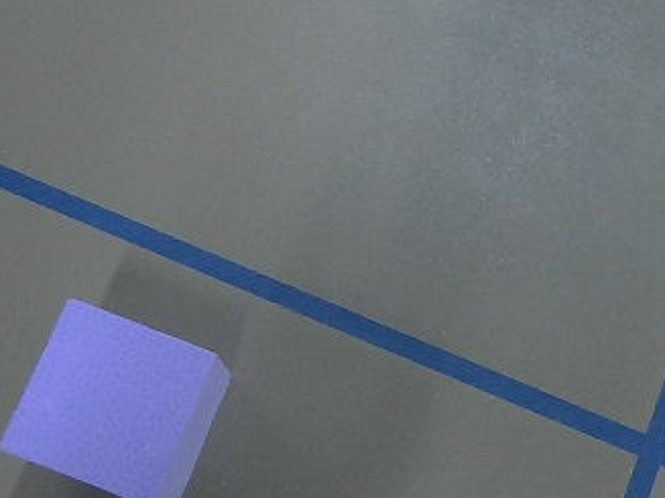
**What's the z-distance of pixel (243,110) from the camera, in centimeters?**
44.2 centimeters.

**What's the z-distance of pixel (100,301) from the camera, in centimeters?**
41.9 centimeters.

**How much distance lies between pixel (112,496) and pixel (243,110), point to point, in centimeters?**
18.2 centimeters.

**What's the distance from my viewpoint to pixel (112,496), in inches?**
15.7 inches.

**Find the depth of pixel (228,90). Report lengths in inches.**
17.5 inches.

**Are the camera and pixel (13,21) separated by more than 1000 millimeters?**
No.

